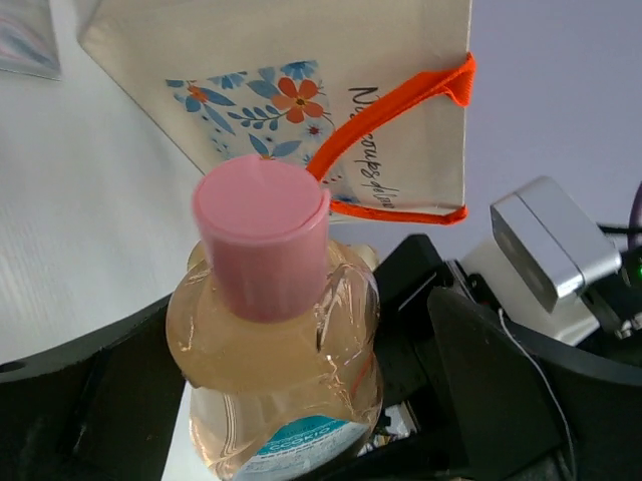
**the canvas bag located at (301, 60) vs the point at (552, 366), which is further away**
The canvas bag located at (301, 60).

**If you stretched a string from the orange handle located at (401, 100) straight to the point at (134, 127), how long would it be?**
21.5 cm.

**Determine whether the orange handle located at (401, 100) or the point at (187, 157) is closer to the camera.**
The orange handle located at (401, 100).

**Give me the depth of the point at (134, 127).**
31.9 cm.

**Depth-wise, how much farther is the point at (104, 307) than the point at (407, 271)?**
9.2 cm.

**What's the depth to the point at (499, 82)?**
66.0 cm.

